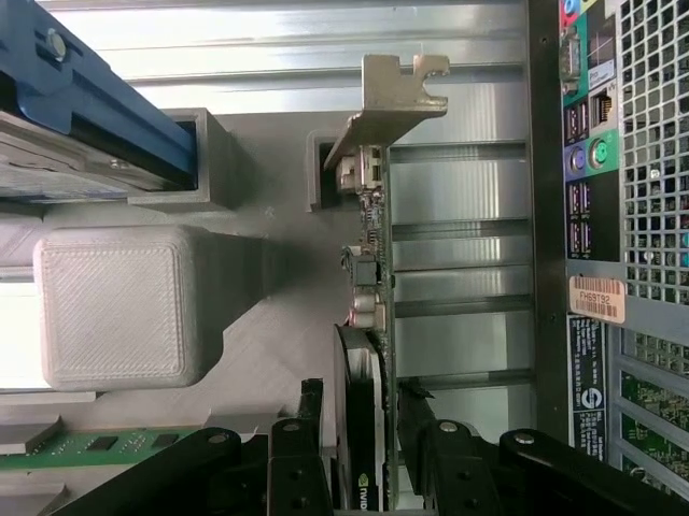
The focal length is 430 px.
The thin dark card near (371, 269) lies at roughly 14 cm from the camera.
The vector from the silver bracket near (393, 97) to the thin dark card near (371, 269) has a length of 6 cm.
In the depth comparison of the silver bracket near (393, 97) and the spot at pixel (672, 410), the closer one is the silver bracket near (393, 97).
The spot at pixel (530, 276) is at a depth of 21 cm.
The nearer to the camera, of the spot at pixel (411, 74) and the spot at pixel (385, 53), is the spot at pixel (411, 74).
The distance between the lens and the spot at pixel (168, 419) is 21 cm.
Of the spot at pixel (230, 139) and the spot at pixel (682, 259), the lower depth value goes to the spot at pixel (682, 259).
